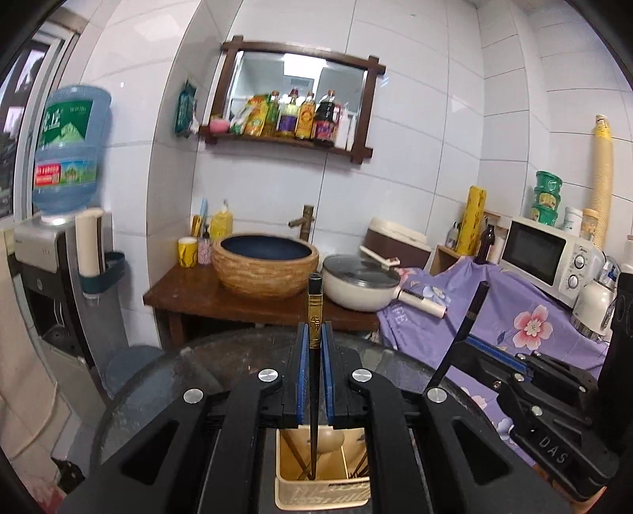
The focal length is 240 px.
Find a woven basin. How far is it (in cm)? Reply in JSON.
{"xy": [253, 265], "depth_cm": 69.6}
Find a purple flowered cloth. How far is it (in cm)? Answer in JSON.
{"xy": [519, 320], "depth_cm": 62.7}
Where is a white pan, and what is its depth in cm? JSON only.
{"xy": [355, 282], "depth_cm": 75.0}
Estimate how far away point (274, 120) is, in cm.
87.3
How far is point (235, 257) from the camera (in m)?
0.70
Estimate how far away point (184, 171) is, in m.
0.85
